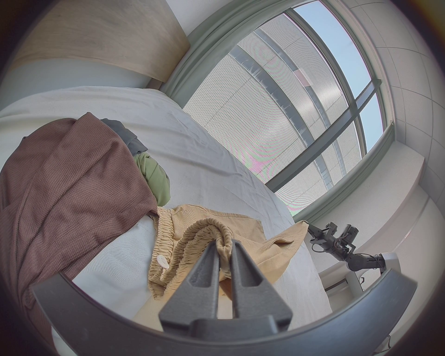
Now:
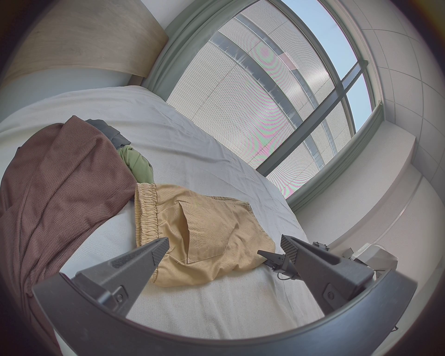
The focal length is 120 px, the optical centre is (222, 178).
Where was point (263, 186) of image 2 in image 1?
[273, 203]
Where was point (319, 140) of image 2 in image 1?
[328, 158]
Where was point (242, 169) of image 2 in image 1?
[253, 184]
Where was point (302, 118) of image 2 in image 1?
[313, 135]
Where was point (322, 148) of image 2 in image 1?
[331, 166]
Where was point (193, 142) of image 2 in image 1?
[208, 152]
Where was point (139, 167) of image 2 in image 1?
[156, 179]
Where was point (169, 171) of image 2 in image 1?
[184, 182]
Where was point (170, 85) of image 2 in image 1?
[188, 92]
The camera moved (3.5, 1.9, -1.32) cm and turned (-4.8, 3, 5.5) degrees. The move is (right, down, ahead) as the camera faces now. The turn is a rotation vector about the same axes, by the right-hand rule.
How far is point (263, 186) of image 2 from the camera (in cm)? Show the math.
Match in image 1: (273, 203)
Lens distortion: small
Corrected for the turn = (273, 203) rotated by (4.8, -3, -5.5) degrees = (267, 188)
Disparity in x = 267 - 263 = 4 px, too small to triangulate
Depth ≈ 107.5 cm
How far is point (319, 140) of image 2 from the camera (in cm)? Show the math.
Match in image 1: (328, 158)
Lens distortion: too large to triangulate
Depth ≈ 130.1 cm
